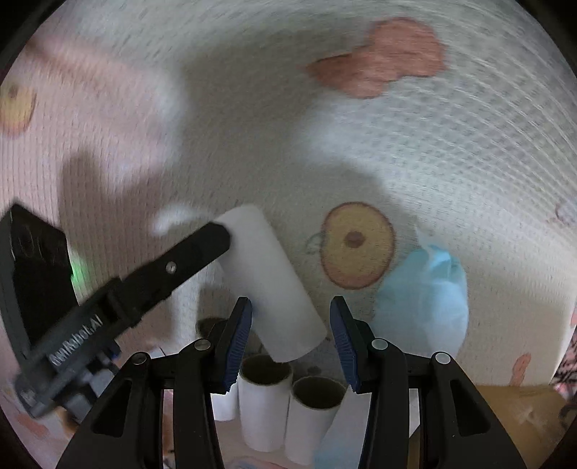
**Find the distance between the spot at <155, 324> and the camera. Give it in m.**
0.192 m.

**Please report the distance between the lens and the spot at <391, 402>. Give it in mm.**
47 mm.

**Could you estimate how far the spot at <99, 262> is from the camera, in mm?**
150 mm.

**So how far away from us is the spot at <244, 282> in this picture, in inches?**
5.2 in.

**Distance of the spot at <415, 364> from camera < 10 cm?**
Yes.

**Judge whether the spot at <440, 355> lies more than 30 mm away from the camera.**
Yes.

